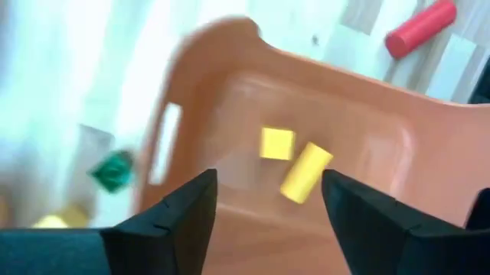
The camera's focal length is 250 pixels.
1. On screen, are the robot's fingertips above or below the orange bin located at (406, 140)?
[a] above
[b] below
[b]
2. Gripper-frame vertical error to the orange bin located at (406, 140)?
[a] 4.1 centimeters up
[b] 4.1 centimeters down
[b]
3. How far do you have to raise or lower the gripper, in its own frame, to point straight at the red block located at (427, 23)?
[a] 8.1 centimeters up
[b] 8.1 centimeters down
[a]
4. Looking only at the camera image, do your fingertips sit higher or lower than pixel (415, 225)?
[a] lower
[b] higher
[b]
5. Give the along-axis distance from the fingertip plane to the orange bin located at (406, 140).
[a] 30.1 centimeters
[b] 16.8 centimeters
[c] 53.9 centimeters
[b]
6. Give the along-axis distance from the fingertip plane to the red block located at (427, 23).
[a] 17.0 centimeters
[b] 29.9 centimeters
[a]
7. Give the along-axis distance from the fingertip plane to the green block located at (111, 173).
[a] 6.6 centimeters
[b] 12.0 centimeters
[b]
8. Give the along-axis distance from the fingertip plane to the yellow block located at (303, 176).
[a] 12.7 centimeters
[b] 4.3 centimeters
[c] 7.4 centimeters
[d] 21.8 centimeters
[a]
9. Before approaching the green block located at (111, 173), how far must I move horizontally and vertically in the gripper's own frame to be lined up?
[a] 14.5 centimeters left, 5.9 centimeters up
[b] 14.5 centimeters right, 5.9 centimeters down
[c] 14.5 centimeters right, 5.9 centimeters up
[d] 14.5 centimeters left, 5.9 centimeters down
[d]
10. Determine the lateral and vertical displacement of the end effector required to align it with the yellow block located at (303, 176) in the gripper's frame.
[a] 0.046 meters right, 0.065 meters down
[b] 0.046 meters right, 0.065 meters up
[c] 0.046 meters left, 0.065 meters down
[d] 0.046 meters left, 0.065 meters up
[a]
